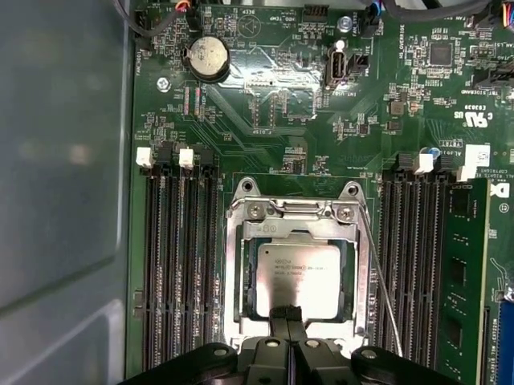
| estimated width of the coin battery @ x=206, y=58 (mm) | 22 |
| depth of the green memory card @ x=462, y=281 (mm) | 149 |
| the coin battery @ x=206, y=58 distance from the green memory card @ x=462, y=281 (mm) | 166 |
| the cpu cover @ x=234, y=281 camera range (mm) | 168 |
